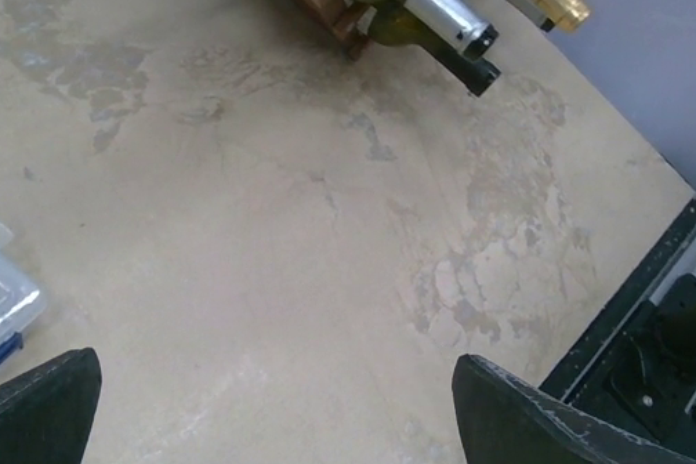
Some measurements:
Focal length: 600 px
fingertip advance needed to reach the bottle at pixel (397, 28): 422mm
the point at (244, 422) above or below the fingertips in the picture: below
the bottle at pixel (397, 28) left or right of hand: right
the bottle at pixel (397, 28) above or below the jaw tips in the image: above
